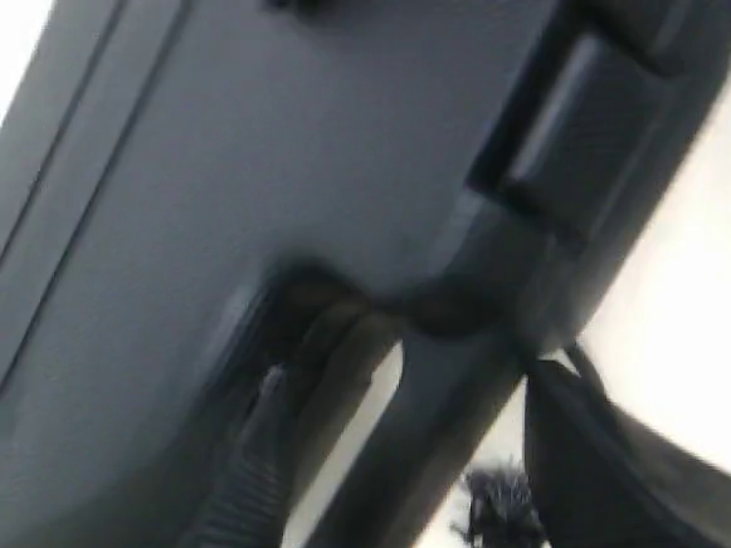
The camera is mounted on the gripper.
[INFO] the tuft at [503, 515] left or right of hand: Right
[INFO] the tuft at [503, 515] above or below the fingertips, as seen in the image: Below
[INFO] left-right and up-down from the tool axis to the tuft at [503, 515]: 2 in to the right, 4 in down
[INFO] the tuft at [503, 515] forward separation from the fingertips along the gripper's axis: 4 in
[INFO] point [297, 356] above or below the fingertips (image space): Above
